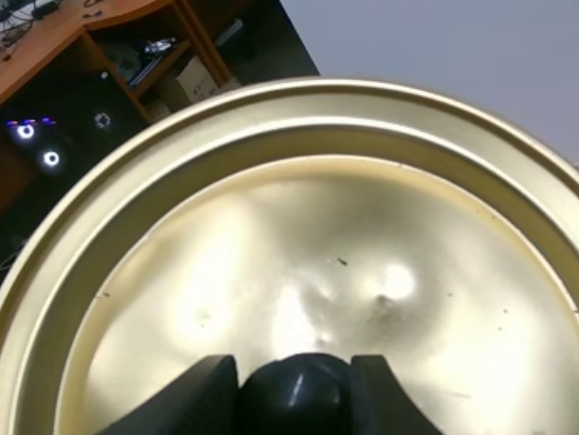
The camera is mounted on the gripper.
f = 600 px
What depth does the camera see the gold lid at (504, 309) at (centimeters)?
13.4 centimeters.
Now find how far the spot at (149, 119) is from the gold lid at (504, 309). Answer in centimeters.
217.8 centimeters.
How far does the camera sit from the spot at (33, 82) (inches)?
84.9 inches.
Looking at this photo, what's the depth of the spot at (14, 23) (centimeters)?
247.9 centimeters.
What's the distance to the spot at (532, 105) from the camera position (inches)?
21.9 inches.
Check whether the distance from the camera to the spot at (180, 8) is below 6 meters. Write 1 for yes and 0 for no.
1
